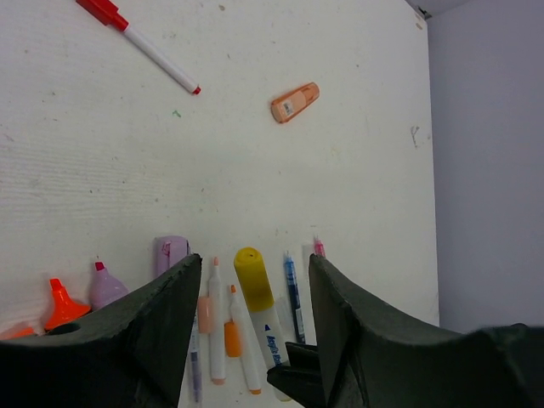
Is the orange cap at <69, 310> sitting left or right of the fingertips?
left
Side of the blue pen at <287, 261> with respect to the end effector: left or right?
right
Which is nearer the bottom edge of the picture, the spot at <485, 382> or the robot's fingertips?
the spot at <485, 382>
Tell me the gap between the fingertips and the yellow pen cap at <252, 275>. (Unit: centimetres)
1.0 cm
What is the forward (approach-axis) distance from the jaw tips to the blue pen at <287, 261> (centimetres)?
11.9 cm
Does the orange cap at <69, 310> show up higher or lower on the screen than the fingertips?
lower
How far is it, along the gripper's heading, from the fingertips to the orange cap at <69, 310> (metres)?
0.010 m
